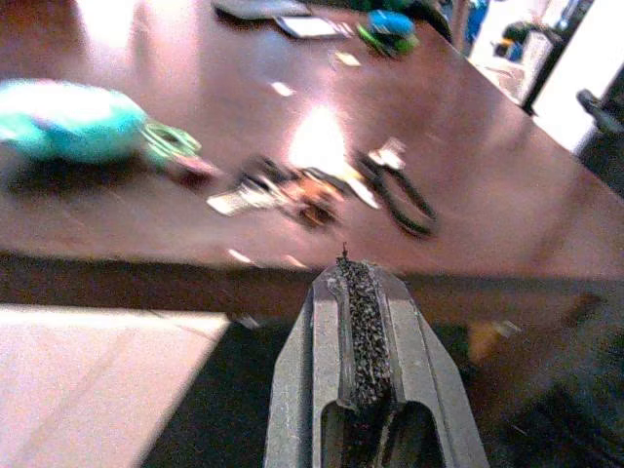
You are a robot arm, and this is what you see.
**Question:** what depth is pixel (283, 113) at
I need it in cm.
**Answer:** 37.8cm

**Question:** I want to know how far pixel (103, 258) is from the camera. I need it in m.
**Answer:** 0.216m

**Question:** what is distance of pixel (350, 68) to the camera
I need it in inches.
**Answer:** 19.7in

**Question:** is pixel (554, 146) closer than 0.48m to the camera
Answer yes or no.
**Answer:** yes

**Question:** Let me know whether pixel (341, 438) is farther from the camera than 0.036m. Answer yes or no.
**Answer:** yes

